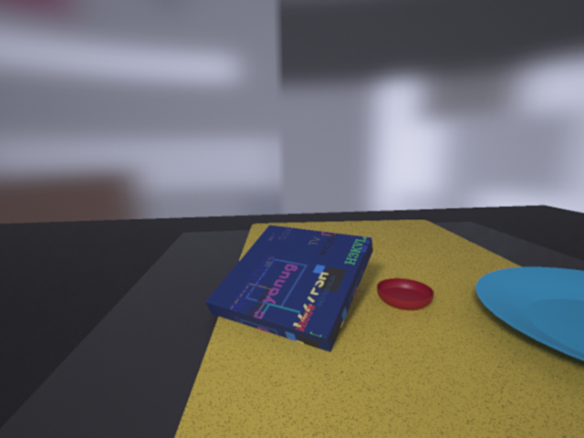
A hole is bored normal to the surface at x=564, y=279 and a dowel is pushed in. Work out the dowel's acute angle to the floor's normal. approx. 26°
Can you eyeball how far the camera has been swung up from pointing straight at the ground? approx. 77°
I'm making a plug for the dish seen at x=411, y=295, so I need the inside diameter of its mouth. approx. 2.4 in
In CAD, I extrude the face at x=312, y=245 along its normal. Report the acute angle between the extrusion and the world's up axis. approx. 24°
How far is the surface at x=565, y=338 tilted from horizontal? approx. 1°
